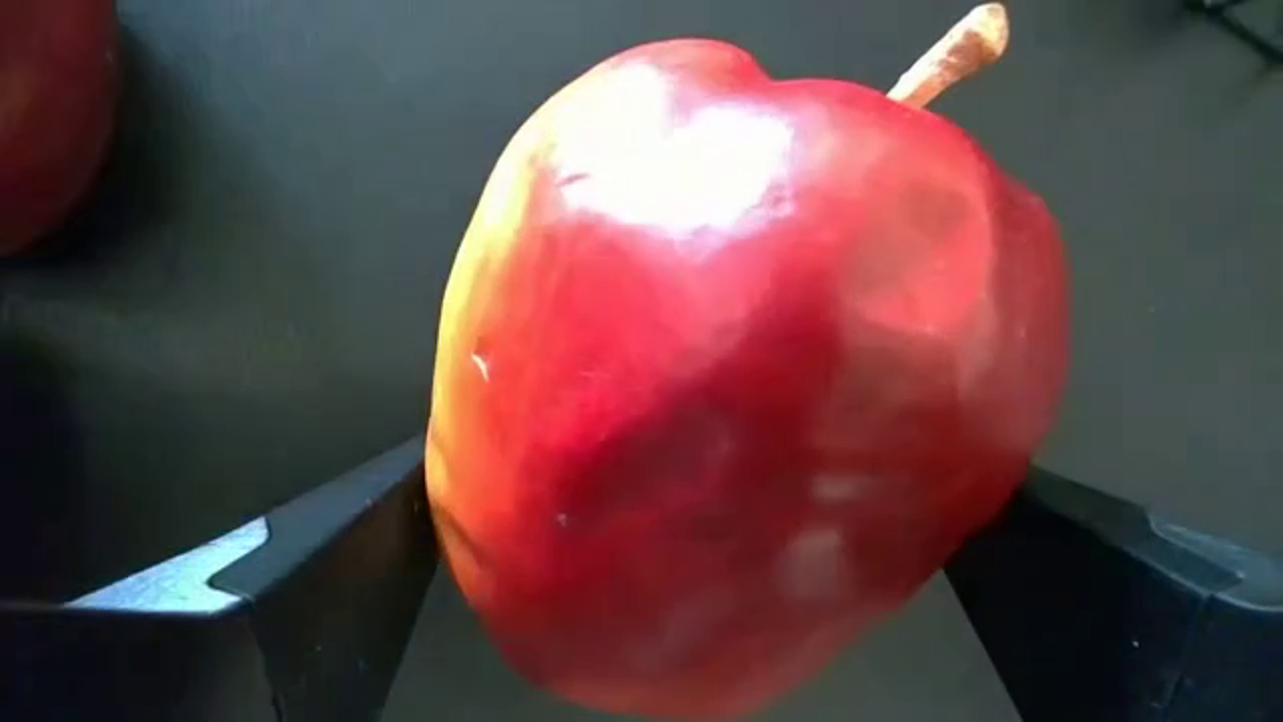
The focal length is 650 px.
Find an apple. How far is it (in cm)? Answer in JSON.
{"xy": [730, 372], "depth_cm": 6.0}
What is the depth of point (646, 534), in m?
0.067
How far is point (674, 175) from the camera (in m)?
0.064
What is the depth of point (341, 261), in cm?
12.5
